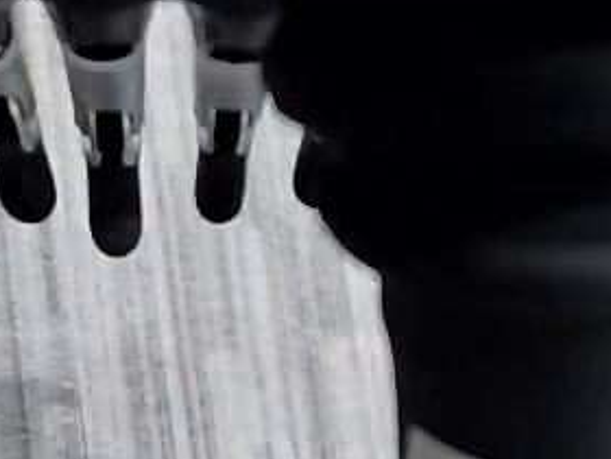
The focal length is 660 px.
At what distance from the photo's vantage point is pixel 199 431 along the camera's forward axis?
476 mm

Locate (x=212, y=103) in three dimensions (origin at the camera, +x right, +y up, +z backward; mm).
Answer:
(-22, 29, -161)

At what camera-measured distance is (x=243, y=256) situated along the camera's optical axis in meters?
0.546

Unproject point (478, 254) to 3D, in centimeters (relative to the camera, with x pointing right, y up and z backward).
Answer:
(1.3, -0.2, -5.6)

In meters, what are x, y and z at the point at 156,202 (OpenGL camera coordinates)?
(-0.117, 0.023, -0.521)

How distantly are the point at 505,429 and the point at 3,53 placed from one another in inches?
4.45

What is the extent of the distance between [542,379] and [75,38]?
101 mm

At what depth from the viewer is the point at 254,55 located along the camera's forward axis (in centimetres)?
13.7

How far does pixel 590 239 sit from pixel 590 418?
0.016 m

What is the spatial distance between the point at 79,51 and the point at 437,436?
10.3 cm

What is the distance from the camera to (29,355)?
430 mm

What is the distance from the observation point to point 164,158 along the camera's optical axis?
0.536 meters

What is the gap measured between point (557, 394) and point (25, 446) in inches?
16.80

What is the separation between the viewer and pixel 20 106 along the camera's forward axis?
0.488 feet

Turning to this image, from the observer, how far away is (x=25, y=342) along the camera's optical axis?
431 mm

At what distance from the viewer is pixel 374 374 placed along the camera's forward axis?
1.871 feet

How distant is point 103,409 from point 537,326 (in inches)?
17.17

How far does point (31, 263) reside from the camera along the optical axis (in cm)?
45.1
